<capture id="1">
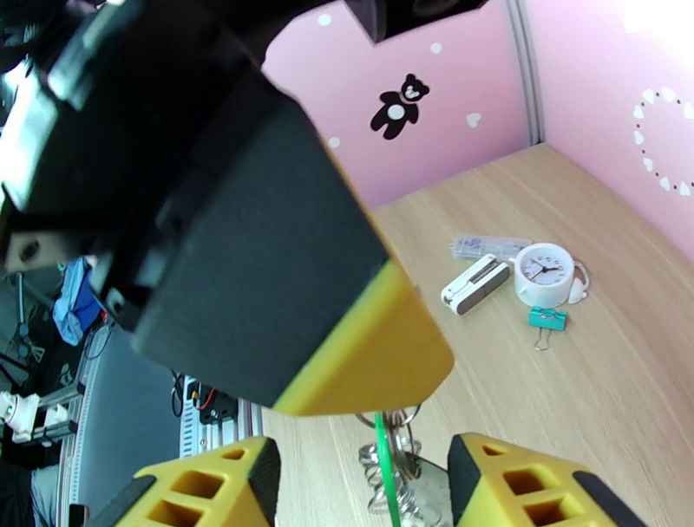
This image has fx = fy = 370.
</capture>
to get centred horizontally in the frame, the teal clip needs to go left.
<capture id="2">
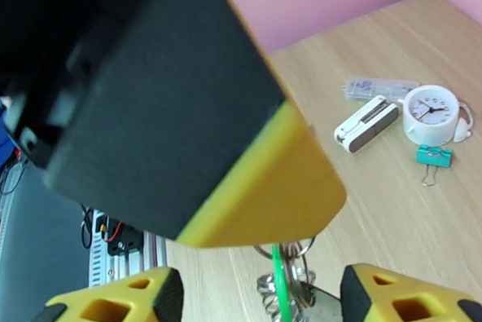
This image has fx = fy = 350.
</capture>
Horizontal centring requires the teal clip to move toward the left.
